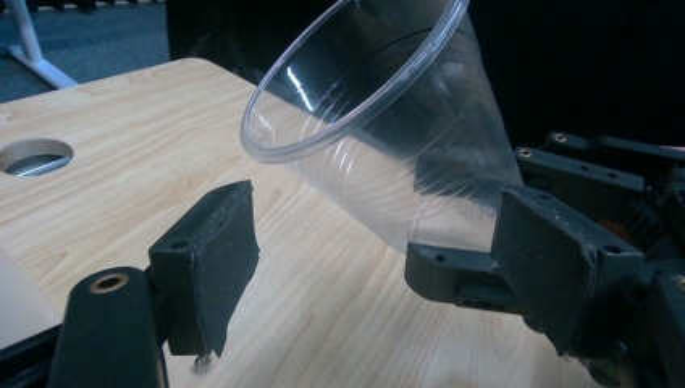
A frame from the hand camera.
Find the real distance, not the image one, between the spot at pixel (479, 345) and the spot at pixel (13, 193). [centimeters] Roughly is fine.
36cm
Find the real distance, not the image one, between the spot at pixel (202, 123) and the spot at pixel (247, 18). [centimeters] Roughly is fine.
103cm
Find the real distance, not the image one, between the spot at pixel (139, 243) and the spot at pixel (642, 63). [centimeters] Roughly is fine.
98cm
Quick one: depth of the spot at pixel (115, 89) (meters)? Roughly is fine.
0.38m
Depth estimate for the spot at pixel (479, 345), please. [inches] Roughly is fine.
10in
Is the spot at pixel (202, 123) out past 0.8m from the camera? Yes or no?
no
